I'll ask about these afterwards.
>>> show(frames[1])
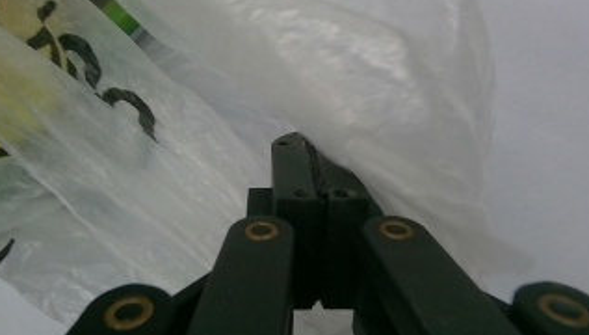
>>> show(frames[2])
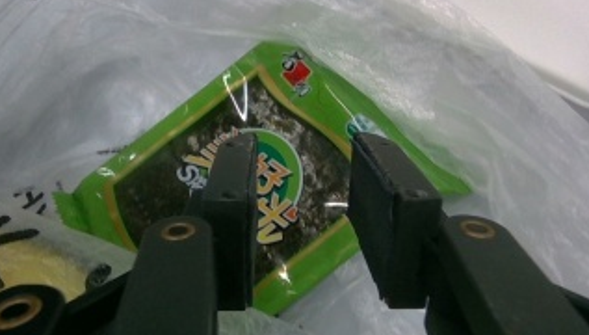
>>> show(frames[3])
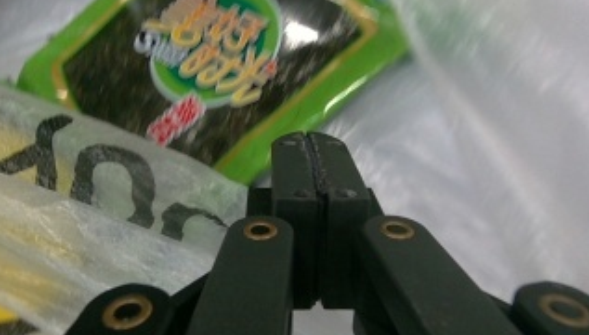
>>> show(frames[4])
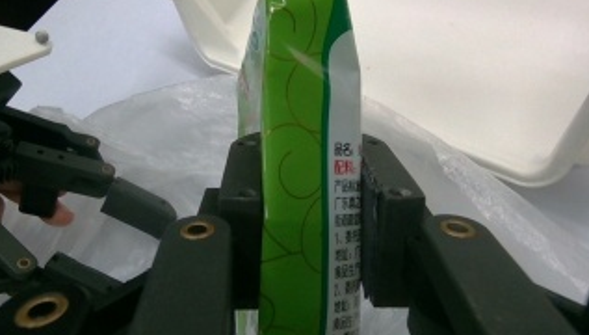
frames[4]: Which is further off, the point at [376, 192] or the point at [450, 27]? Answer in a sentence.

Of the point at [376, 192] and the point at [450, 27], the one sitting further away is the point at [450, 27].

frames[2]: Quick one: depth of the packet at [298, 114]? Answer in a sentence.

Looking through the camera, the packet at [298, 114] is about 17.7 centimetres away.

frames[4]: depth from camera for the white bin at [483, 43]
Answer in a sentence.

In camera coordinates, the white bin at [483, 43] has a depth of 24.3 centimetres.

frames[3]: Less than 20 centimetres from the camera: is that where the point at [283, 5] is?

yes

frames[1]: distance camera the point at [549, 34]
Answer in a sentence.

Seen from the camera, the point at [549, 34] lies at a depth of 13.7 centimetres.

